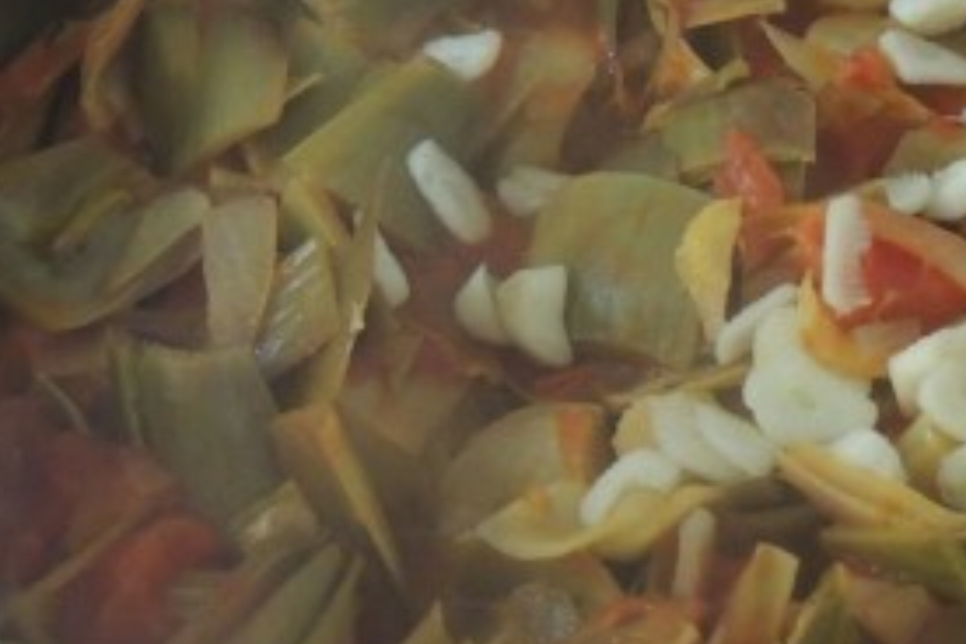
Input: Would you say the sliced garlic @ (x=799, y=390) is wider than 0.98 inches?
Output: No.
